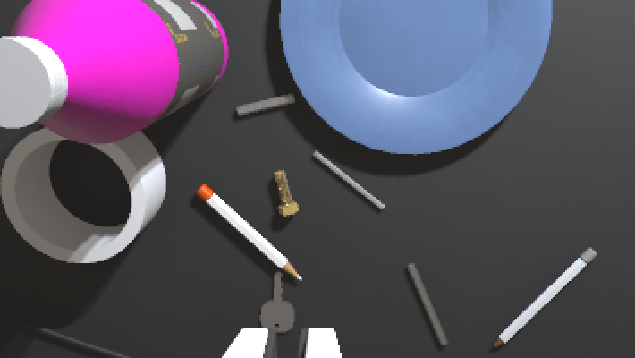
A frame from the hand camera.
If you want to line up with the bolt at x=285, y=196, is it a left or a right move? Left, judging by the image.
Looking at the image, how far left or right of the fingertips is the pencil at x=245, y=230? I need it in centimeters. That's 5.7 centimeters to the left.
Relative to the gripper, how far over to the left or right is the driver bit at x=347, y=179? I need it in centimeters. I'd say 1.8 centimeters to the right.
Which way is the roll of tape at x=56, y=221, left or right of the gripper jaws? Pretty sure it's left.
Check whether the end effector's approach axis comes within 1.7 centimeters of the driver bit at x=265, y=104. No
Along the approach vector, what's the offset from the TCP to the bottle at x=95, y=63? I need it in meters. Roughly 0.126 meters ahead of the tips.
